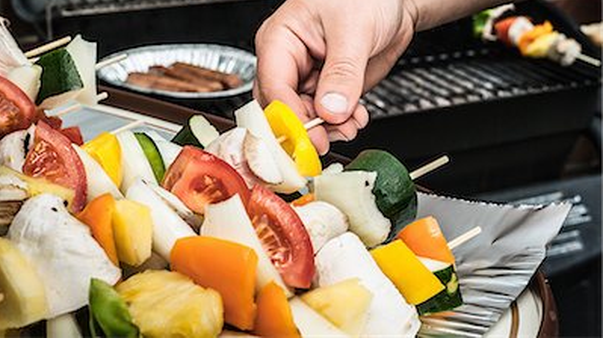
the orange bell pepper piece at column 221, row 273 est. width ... 3.3 cm
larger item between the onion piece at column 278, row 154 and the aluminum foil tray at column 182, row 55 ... The aluminum foil tray
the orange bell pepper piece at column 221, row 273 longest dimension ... 5.9 cm
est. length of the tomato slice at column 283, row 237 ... 6.7 cm
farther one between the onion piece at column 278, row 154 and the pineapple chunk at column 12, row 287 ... The onion piece
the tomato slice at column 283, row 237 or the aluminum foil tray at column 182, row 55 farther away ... The aluminum foil tray
